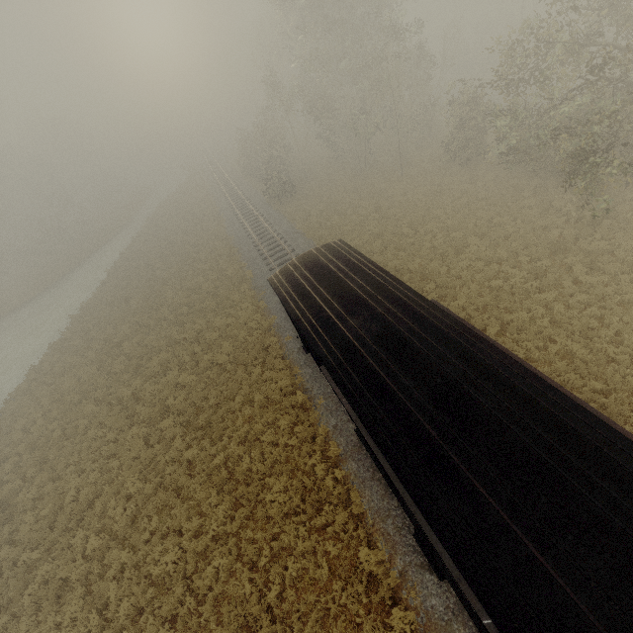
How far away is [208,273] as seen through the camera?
90.3 feet

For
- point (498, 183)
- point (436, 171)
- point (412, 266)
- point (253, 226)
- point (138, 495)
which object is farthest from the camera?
point (253, 226)

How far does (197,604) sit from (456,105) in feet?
104

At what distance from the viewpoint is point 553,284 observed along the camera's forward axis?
14.1 m

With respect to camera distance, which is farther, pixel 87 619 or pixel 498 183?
pixel 498 183

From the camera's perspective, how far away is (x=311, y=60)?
26.4 metres

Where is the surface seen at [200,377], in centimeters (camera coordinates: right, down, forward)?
(-665, 348, 1811)

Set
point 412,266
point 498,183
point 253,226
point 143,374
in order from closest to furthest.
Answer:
point 412,266
point 143,374
point 498,183
point 253,226

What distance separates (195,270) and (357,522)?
25.4 m

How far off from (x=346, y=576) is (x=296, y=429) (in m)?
5.04

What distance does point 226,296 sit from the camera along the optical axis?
23500mm

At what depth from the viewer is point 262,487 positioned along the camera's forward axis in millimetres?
12359

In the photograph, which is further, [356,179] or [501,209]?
[356,179]

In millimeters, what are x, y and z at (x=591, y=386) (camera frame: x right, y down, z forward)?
(9397, 2379, 10797)

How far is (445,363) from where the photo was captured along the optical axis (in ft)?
22.9

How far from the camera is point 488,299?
1480 cm

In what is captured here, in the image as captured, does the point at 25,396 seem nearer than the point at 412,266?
No

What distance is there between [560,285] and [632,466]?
12.1 metres

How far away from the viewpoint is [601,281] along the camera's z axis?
1359cm
